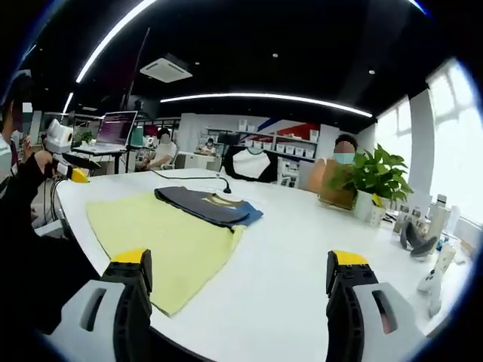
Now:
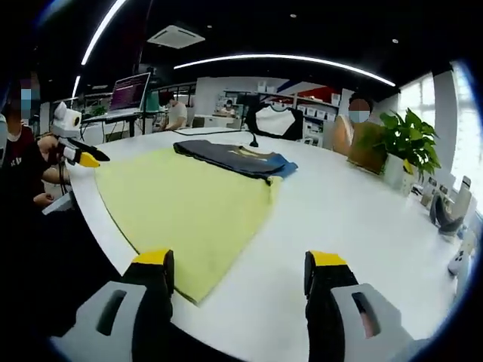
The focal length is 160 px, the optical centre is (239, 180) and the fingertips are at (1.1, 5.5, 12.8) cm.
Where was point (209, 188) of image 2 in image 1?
[182, 235]
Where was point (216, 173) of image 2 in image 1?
[188, 221]
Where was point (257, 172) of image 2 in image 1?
[223, 222]
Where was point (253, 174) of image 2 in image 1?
[220, 223]
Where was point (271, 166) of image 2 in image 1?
[238, 214]
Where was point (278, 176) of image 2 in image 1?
[242, 224]
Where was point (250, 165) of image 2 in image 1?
[219, 214]
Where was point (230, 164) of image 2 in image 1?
[202, 212]
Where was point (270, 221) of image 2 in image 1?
[229, 263]
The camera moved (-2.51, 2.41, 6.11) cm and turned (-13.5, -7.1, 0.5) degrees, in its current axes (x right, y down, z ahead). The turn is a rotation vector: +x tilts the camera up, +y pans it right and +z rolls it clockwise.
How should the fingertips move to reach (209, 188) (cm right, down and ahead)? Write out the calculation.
Same point in image 1: (182, 235)
Lens distortion: small
With the camera's turn undone = (182, 235) rotated by (13.5, 7.1, -0.5) degrees = (206, 195)
Parallax in y = 195 - 188 = 7 px, too small to triangulate
Depth: about 25.5 cm
Right of the camera = (x - centre x) * depth / focal length = (209 - 239) * 25.5 / 160 = -4.8 cm
Down from the camera = (y - centre y) * depth / focal length = (188 - 180) * 25.5 / 160 = 1.3 cm
From the fingertips = (right, down, depth) - fingertips = (-4.8, 1.3, 25.5) - (1.1, 5.5, 12.8) = (-5.9, -4.2, 12.7) cm
Would closing now pinch that exact spot? no
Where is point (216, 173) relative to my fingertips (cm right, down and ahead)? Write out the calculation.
Same point in image 1: (188, 221)
Lens distortion: small
With the camera's turn undone = (188, 221) rotated by (13.5, 7.1, -0.5) degrees = (211, 182)
Parallax in y = 182 - 173 = 9 px, too small to triangulate
Depth: about 31.2 cm
Right of the camera: about -4.7 cm
Down from the camera: about -1.3 cm
From the fingertips = (right, down, depth) - fingertips = (-4.7, -1.3, 31.2) - (1.1, 5.5, 12.8) = (-5.8, -6.8, 18.4) cm
Would closing now pinch that exact spot? no
